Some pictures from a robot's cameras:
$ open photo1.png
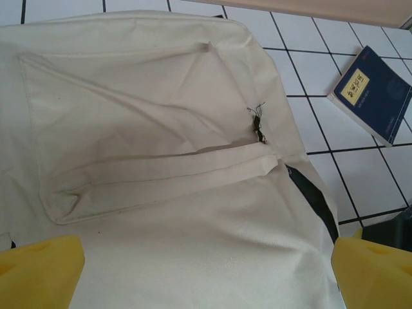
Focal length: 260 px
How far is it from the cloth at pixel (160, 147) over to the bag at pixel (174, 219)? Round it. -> Approximately 8 centimetres
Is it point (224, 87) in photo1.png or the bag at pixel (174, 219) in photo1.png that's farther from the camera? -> Point (224, 87) in photo1.png
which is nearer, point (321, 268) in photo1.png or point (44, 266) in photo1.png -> Point (44, 266) in photo1.png
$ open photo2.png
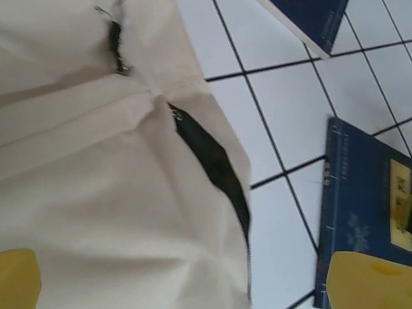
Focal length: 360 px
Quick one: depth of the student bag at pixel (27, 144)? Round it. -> Approximately 19 centimetres
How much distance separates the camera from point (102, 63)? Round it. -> Approximately 24 centimetres
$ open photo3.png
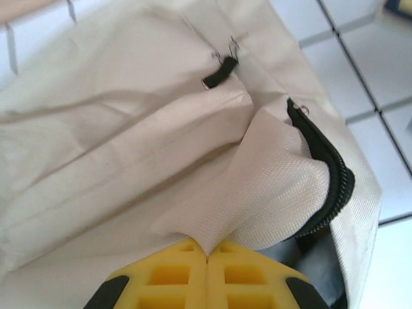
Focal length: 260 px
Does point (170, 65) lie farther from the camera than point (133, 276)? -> Yes
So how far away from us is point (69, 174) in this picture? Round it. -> Approximately 27 centimetres
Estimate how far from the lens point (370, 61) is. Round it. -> Approximately 26 centimetres
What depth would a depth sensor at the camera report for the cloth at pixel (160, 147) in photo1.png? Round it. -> Approximately 27 centimetres
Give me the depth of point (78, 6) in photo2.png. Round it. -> Approximately 24 centimetres
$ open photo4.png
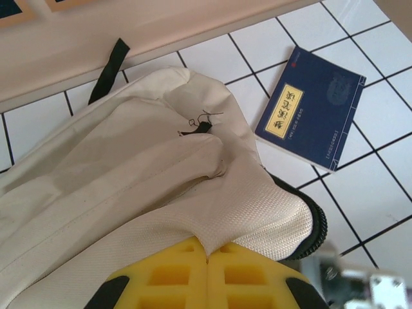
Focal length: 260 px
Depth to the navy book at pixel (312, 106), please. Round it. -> Approximately 40 centimetres
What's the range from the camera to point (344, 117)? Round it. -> Approximately 39 centimetres
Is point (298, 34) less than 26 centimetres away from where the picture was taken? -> No
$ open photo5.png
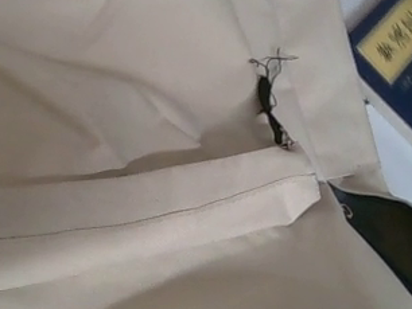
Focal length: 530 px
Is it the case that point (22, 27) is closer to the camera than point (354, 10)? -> Yes
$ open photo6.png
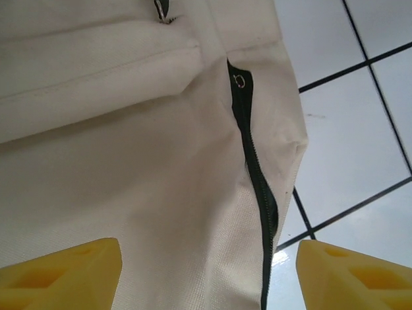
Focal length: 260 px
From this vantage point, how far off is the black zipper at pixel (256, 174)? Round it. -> Approximately 17 centimetres
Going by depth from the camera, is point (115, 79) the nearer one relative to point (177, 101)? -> Yes
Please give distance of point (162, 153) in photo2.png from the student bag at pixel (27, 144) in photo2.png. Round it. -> Approximately 8 centimetres
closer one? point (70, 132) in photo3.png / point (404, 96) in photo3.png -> Point (404, 96) in photo3.png
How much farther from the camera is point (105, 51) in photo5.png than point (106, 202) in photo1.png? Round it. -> 4 centimetres
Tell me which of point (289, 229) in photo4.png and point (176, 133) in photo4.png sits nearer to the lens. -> Point (289, 229) in photo4.png
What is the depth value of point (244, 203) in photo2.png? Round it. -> Approximately 24 centimetres
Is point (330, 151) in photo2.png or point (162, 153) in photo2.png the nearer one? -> Point (162, 153) in photo2.png
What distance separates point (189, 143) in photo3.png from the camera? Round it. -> Approximately 26 centimetres
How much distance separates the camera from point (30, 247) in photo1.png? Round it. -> Approximately 8 centimetres
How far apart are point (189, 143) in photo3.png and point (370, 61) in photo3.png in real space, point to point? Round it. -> Approximately 21 centimetres
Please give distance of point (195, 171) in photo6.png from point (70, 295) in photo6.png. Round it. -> Approximately 11 centimetres
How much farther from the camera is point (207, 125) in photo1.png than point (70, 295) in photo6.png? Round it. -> 23 centimetres
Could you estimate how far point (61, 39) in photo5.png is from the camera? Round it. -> Approximately 26 centimetres
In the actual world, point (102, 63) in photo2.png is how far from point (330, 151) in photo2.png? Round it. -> Approximately 24 centimetres
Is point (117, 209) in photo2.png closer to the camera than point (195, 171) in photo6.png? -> No
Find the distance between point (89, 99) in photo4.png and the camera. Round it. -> Approximately 41 centimetres
